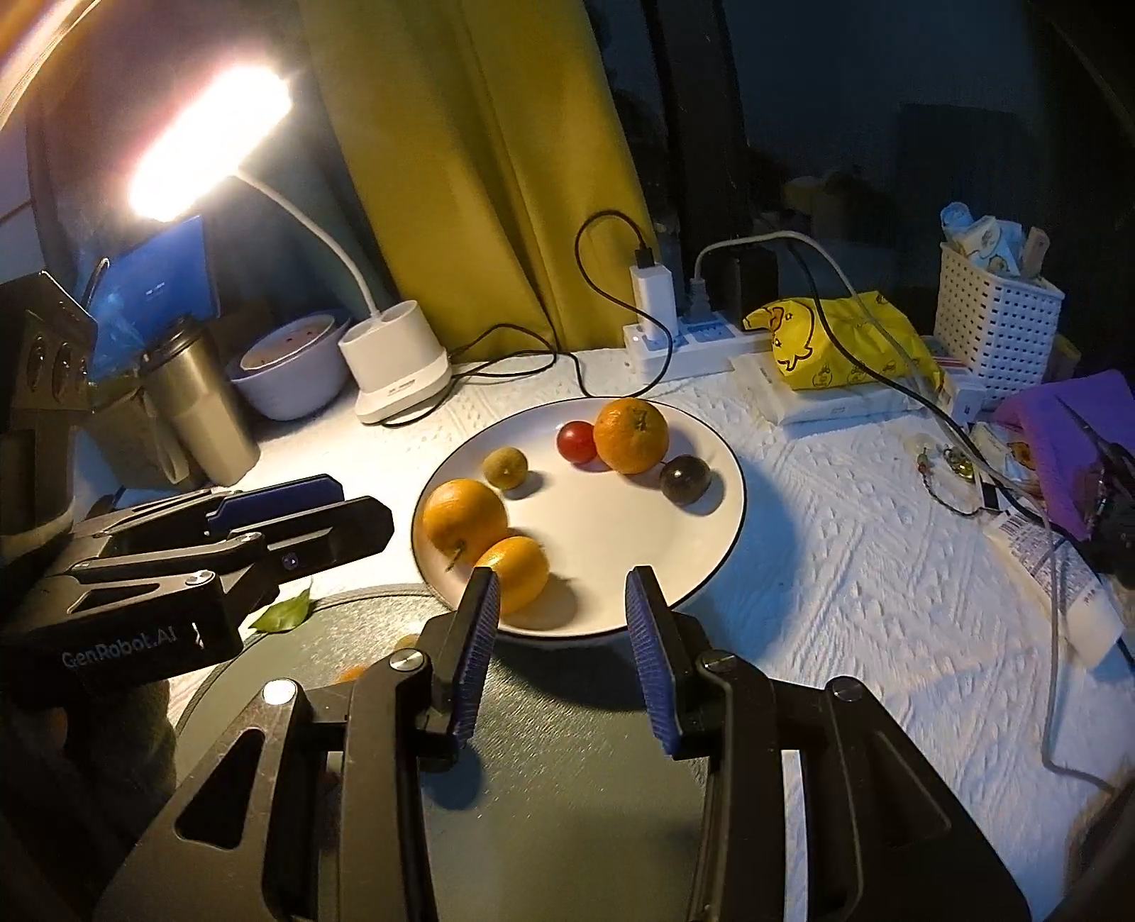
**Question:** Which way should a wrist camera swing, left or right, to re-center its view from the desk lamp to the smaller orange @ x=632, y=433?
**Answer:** right

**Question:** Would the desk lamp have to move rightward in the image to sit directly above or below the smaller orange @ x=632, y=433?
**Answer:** yes

